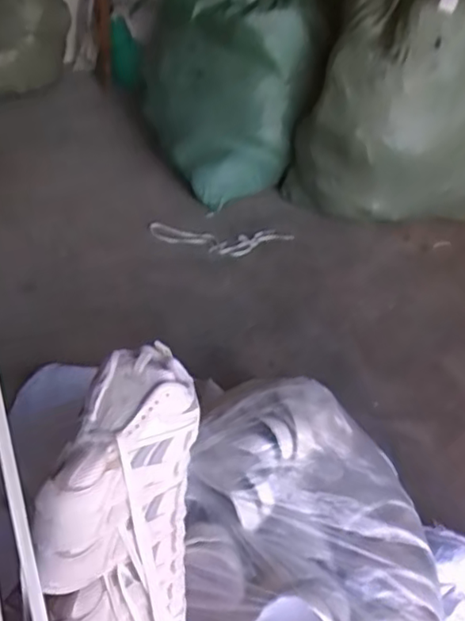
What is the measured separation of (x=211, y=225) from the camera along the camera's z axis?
1657 millimetres

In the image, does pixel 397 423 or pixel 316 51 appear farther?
pixel 316 51

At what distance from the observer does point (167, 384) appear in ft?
2.110

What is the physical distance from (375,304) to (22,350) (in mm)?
822

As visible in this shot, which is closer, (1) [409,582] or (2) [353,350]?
(1) [409,582]

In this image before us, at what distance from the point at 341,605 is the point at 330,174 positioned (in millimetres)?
1116

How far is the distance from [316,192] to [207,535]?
1.096 metres

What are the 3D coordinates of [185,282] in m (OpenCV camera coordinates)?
(-0.115, -0.068, 1.514)

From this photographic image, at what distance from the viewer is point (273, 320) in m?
1.430

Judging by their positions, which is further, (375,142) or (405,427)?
(375,142)

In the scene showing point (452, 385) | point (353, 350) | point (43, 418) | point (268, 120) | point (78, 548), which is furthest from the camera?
point (268, 120)

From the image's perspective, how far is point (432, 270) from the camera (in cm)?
161.3

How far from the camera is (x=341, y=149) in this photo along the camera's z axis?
1526 millimetres

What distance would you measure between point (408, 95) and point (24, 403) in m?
1.068

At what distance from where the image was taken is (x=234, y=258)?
5.096ft

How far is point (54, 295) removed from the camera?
128.0 centimetres

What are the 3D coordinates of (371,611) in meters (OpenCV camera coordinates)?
(0.167, 0.362, 0.751)

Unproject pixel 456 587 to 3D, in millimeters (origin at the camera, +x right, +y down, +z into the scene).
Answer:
(328, 404, 910)

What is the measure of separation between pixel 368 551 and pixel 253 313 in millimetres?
730

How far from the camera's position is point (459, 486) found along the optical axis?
1.098m

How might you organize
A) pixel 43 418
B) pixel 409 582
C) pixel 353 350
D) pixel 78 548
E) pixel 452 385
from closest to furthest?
pixel 78 548, pixel 409 582, pixel 43 418, pixel 452 385, pixel 353 350

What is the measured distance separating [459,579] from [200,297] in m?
0.832

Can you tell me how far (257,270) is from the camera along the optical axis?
1.543m
